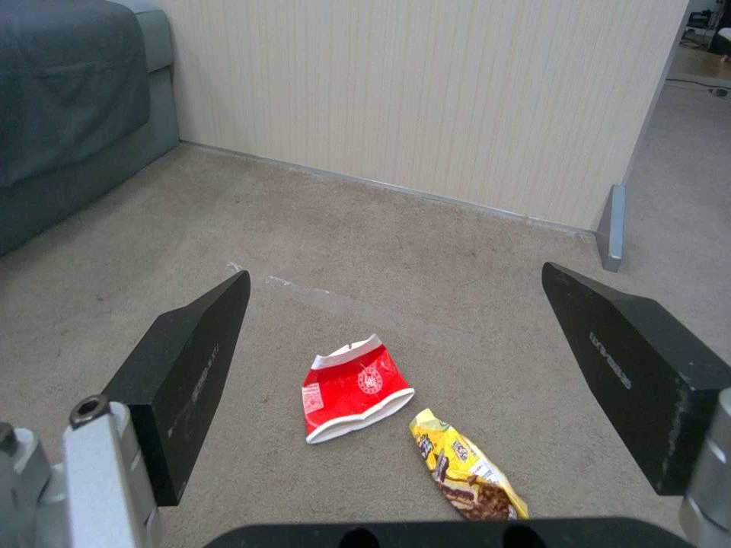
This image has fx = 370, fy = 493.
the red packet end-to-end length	153 millimetres
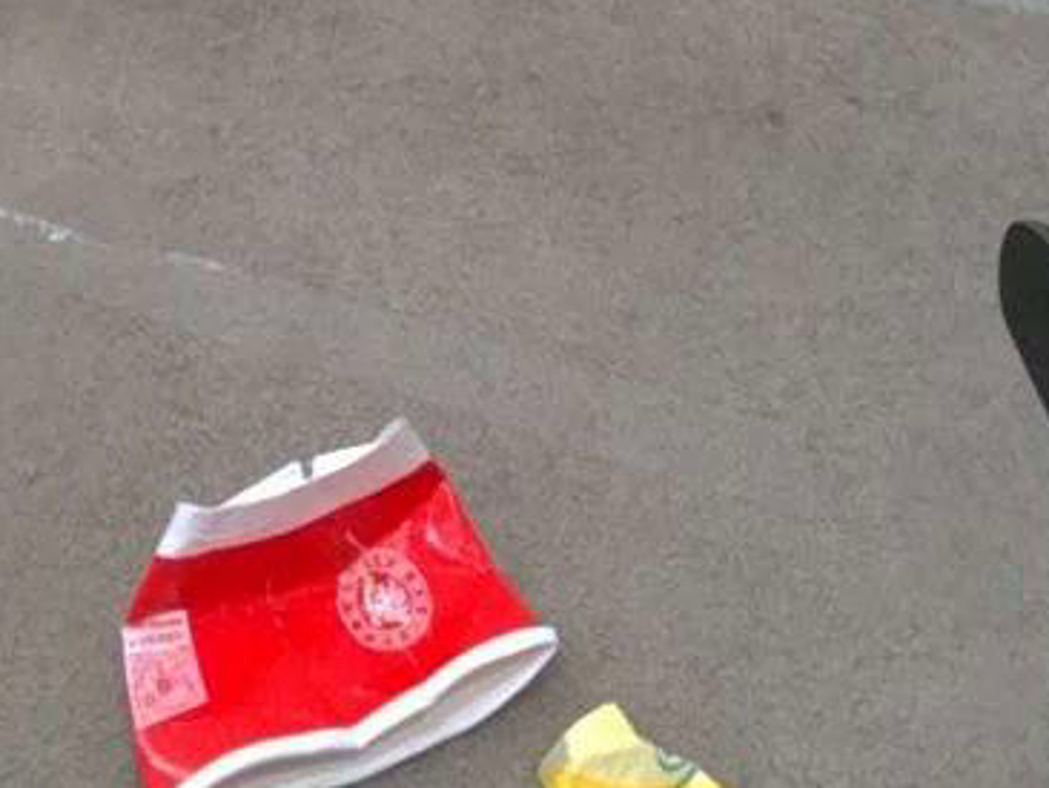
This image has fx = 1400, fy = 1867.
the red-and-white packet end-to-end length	152 millimetres
